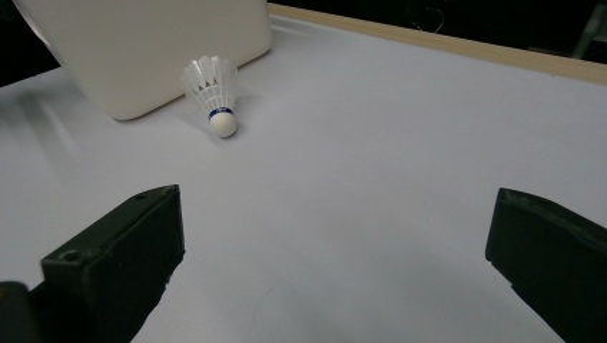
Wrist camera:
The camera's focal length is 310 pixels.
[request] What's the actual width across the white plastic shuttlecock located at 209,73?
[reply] 5.0 centimeters or so.
